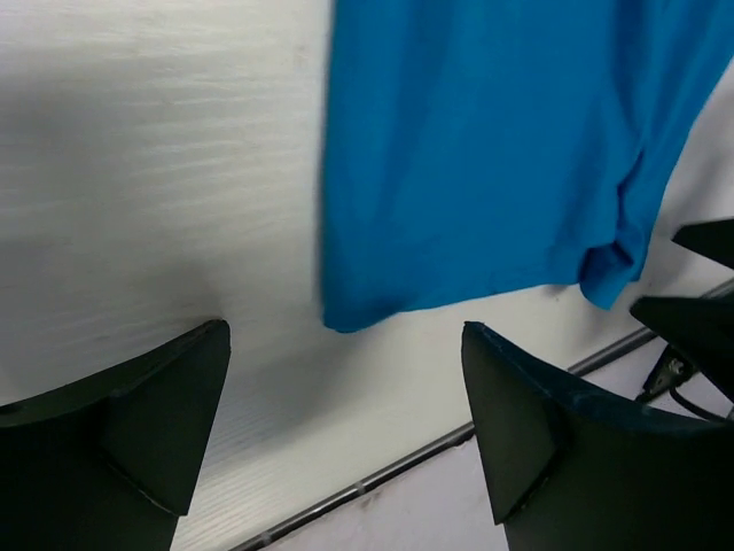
the surface at (414, 369) z distance from camera = 21.3cm
the surface at (482, 356) z distance from camera = 12.1cm
the surface at (247, 304) z distance from camera = 14.9cm
the surface at (187, 254) z distance from camera = 13.1cm
the surface at (186, 294) z distance from camera = 13.6cm
the surface at (134, 533) z distance from camera = 9.1cm
